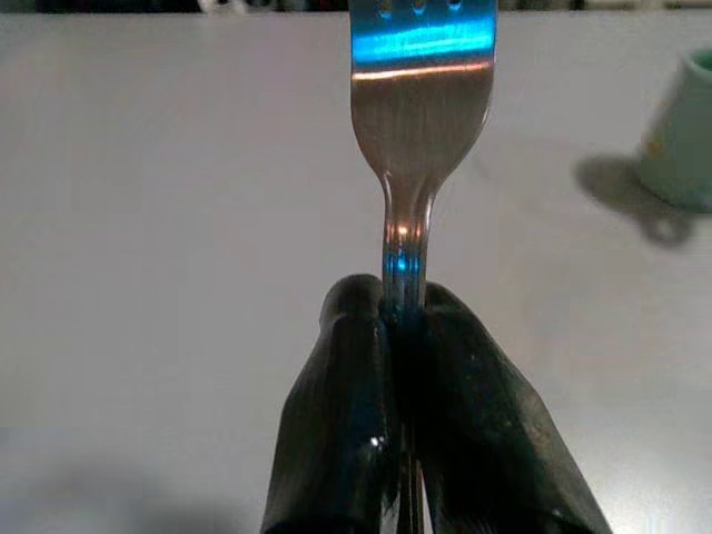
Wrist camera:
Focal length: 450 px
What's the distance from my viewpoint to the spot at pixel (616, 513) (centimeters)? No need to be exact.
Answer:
It's about 15cm away.
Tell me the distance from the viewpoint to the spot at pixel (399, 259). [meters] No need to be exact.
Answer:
The camera is 0.09m from the spot at pixel (399, 259).
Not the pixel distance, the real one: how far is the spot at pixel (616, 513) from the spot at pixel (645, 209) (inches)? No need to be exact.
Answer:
Close to 8in.
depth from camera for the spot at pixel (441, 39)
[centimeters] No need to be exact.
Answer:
Depth: 9cm.
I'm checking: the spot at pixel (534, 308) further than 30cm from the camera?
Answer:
nope
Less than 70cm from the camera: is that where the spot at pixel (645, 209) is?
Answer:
yep
